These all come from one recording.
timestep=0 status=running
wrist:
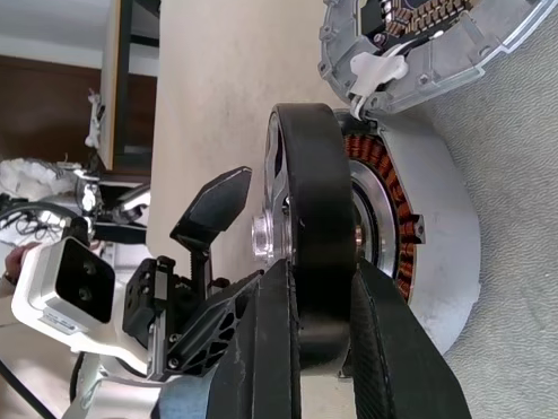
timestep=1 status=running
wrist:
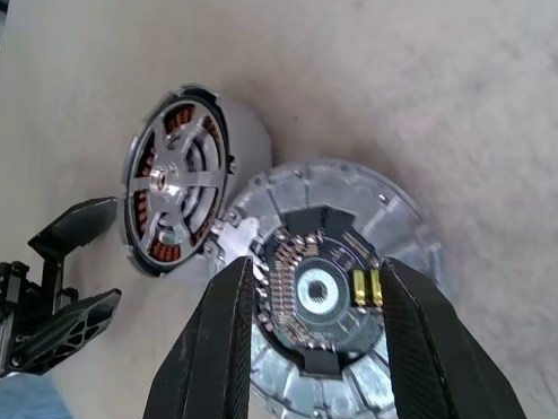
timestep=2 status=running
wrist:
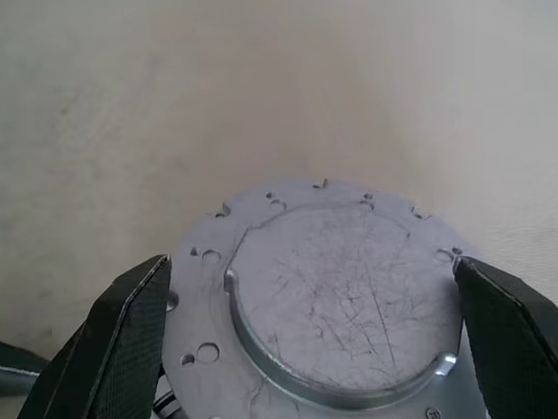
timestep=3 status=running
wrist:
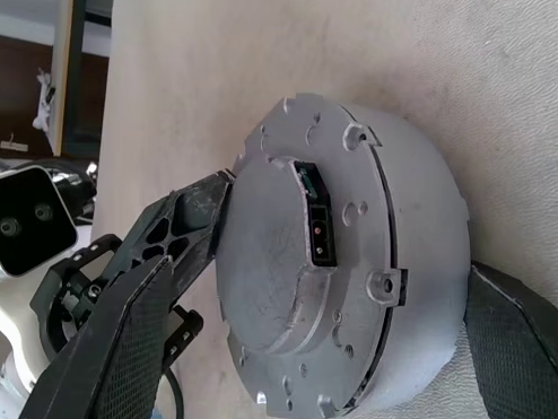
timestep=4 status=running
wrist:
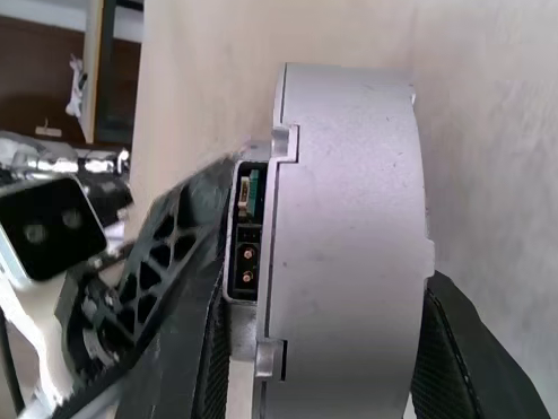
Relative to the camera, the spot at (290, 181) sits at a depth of 7 cm.
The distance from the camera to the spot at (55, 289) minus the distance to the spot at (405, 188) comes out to 10 cm.
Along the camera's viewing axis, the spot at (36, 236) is 17 cm out.
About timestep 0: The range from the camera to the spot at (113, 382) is 27 cm.
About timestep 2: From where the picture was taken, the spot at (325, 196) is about 12 cm away.
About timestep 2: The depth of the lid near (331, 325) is 9 cm.
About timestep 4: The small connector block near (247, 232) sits 9 cm from the camera.
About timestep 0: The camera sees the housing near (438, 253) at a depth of 13 cm.
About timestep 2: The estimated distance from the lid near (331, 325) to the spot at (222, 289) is 3 cm.
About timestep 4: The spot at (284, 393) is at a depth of 7 cm.
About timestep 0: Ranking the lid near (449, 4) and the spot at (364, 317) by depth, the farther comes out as the lid near (449, 4).
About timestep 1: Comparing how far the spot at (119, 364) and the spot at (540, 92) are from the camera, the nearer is the spot at (540, 92).
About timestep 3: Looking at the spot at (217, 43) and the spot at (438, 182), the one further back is the spot at (217, 43).
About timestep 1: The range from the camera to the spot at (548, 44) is 14 cm.
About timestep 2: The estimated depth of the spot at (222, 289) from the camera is 10 cm.
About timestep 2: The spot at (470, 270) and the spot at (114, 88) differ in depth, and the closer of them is the spot at (470, 270).
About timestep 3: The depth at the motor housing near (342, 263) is 10 cm.
